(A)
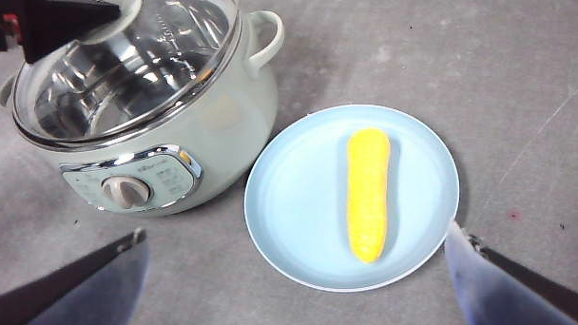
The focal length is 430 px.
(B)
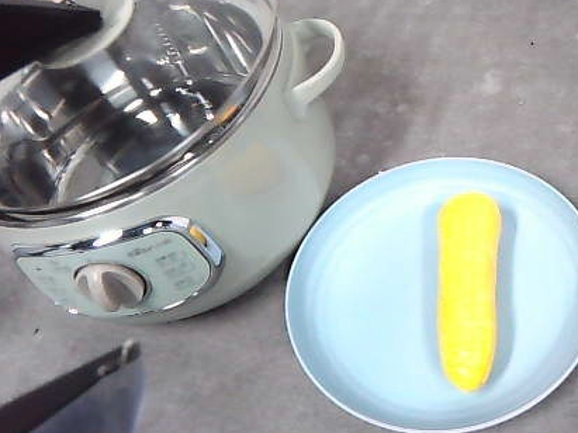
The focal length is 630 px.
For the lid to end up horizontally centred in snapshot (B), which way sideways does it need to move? right
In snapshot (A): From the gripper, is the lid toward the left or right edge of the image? left
